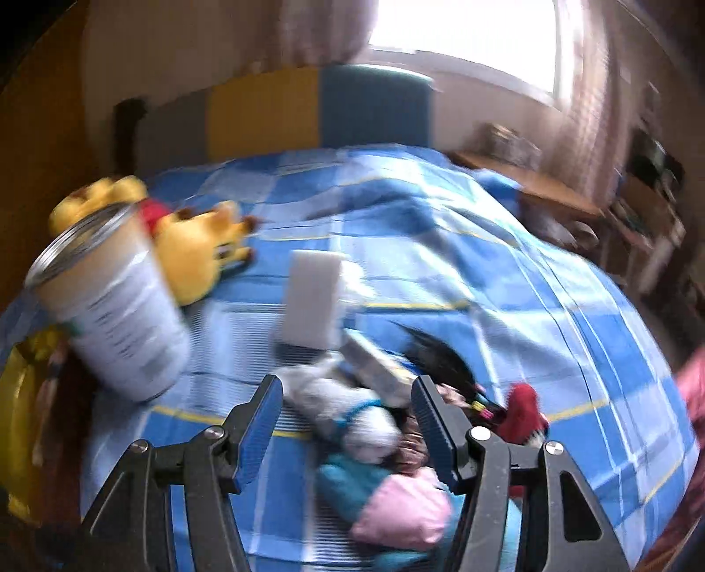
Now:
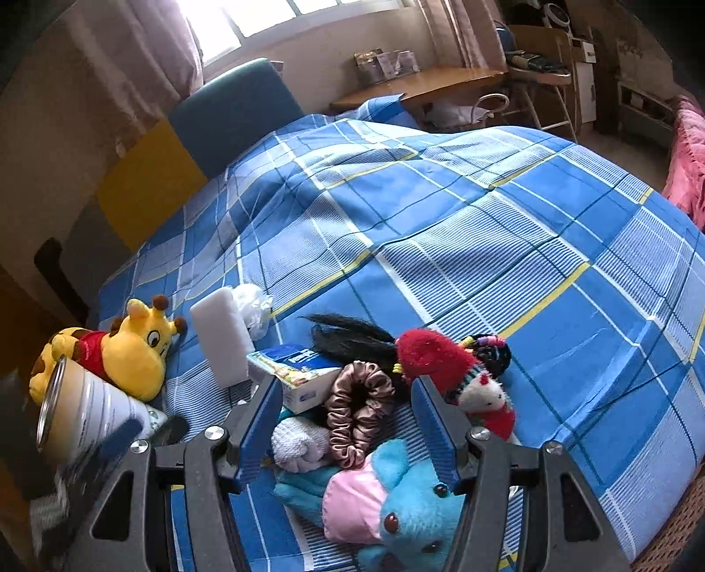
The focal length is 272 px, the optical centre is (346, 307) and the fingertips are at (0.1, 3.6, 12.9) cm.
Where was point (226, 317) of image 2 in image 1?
[330, 282]
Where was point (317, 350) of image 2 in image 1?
[411, 359]
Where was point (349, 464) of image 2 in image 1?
[409, 471]
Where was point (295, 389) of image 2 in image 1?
[400, 384]
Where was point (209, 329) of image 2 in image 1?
[305, 282]
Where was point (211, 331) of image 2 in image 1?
[307, 285]
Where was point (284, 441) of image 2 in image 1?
[369, 426]
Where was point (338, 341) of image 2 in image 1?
[438, 361]
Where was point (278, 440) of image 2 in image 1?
[363, 423]
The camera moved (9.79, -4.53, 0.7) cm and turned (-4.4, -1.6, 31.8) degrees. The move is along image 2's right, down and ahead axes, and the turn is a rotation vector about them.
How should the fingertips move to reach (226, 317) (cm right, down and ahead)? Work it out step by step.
Same point in image 1: (330, 282)
Lens distortion: too large to triangulate
Depth by eye ≈ 25.5 cm
Right of the camera ≈ -12.1 cm
Down from the camera ≈ 1.0 cm
From the fingertips = (right, down, depth) − fingertips = (-12.1, 1.0, 25.5) − (0.1, 3.6, 12.9) = (-12.2, -2.6, 12.6) cm
Would closing now pinch that exact spot? no
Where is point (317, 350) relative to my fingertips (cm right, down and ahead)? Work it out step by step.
Same point in image 1: (411, 359)
Lens distortion: small
With the camera's turn undone = (411, 359) rotated by (4.4, 1.6, -31.8) degrees = (430, 295)
Shift in x = 430 − 317 = 113 px
Pixels from centre = 430 − 346 = 84 px
Depth = (focal length × move right − pixels from centre × move ahead) ÷ shift = (272 × 9.79 − 84 × 0.7) ÷ 113 = (2662.88 − 58.8) ÷ 113 = 2604.08 ÷ 113 = 23.0 cm
Right of the camera = (x − centre x) × depth ÷ focal length = (317 − 346) × 23.0 ÷ 272 = -2.5 cm
Down from the camera = (y − centre y) × depth ÷ focal length = (350 − 307) × 23.0 ÷ 272 = 3.6 cm
From the fingertips = (right, down, depth) − fingertips = (-2.5, 3.6, 23.0) − (0.1, 3.6, 12.9) = (-2.6, 0.0, 10.1) cm
Would closing now pinch that exact spot? no
